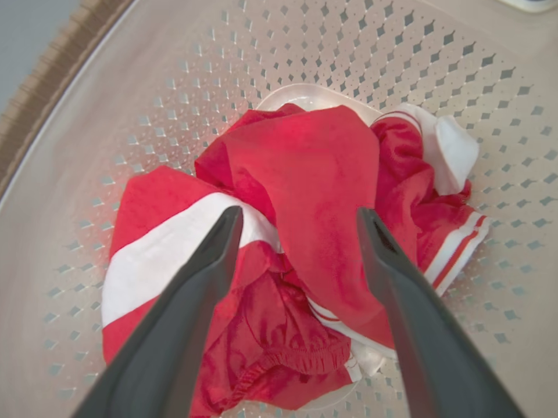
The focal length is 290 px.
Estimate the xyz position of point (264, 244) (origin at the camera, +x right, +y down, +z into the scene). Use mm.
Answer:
(-8, 19, 156)

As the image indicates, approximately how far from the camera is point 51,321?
0.139 m

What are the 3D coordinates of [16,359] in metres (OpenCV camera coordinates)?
(-0.114, 0.065, 0.124)

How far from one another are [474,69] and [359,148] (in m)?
0.082

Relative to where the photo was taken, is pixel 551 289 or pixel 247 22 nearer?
pixel 551 289

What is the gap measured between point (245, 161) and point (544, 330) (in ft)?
0.544

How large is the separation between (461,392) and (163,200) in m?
0.149

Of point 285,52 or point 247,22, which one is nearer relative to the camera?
point 247,22

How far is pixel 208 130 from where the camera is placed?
0.198m

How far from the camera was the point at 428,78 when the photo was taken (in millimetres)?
182

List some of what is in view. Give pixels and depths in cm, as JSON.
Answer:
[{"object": "bunched red fabric", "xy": [315, 173], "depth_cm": 15.5}]

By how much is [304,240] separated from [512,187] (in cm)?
14.0

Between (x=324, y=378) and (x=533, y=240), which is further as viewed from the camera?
(x=324, y=378)

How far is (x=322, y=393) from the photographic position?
21.5 cm

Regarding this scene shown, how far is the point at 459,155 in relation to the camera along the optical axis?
178mm

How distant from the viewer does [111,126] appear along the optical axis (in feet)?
0.440

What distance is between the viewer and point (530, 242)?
148 millimetres

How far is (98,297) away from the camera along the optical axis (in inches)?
6.39
